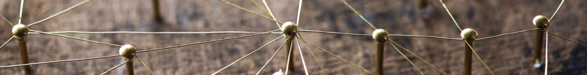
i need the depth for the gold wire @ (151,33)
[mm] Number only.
153
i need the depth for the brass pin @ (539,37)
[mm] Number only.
152
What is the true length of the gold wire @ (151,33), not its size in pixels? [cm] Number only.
4.2
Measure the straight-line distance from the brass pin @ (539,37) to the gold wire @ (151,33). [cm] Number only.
6.4
